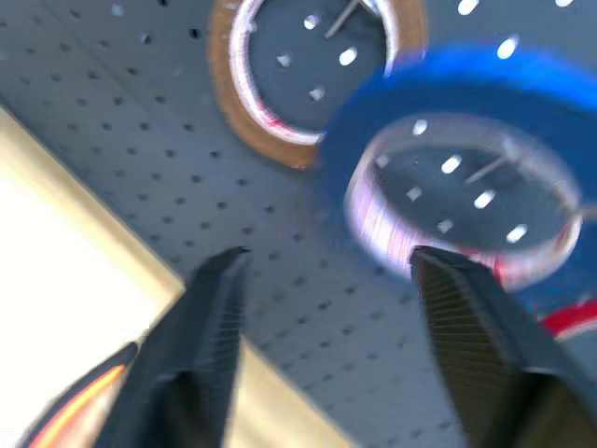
### Need depth of the surface at column 220, row 147 from the camera.
[A] 98 cm [B] 21 cm [C] 45 cm
[B]

### How far is the surface at column 289, row 189 from me, looking through this camera?
[A] 13 cm [B] 31 cm [C] 48 cm [D] 20 cm
[D]

### Now determine: the surface at column 362, row 403 or the surface at column 158, row 96, which is farther from the camera?
[A] the surface at column 362, row 403 [B] the surface at column 158, row 96
[A]

### Which has the larger depth value, the surface at column 316, row 275 or the surface at column 281, row 360?
[A] the surface at column 316, row 275 [B] the surface at column 281, row 360
[B]

### Distance of the surface at column 278, row 294 from the lens?
[A] 25 cm [B] 4 cm [C] 7 cm [D] 14 cm
[A]

### how far between the surface at column 289, row 189 and the surface at column 278, row 294
[A] 8 cm [B] 4 cm
[A]

### Can you measure the surface at column 281, row 360 to the surface at column 220, row 147?
[A] 8 cm [B] 17 cm
[B]

